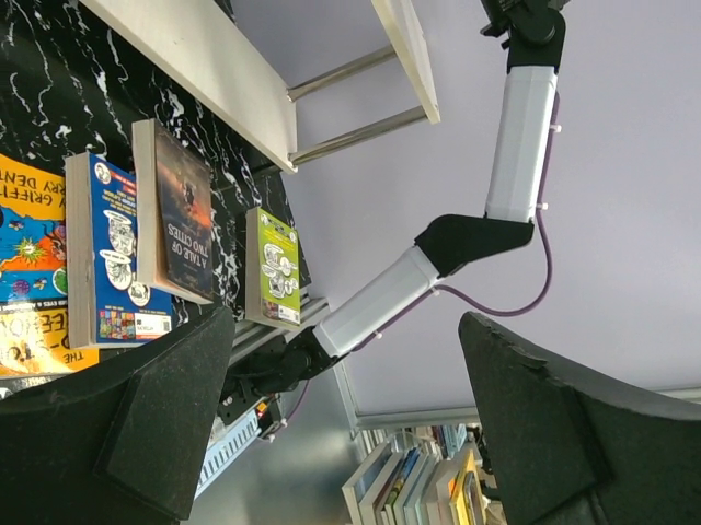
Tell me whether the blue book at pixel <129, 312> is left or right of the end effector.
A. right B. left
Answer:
B
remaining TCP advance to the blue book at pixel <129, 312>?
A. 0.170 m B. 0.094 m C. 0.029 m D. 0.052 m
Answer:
A
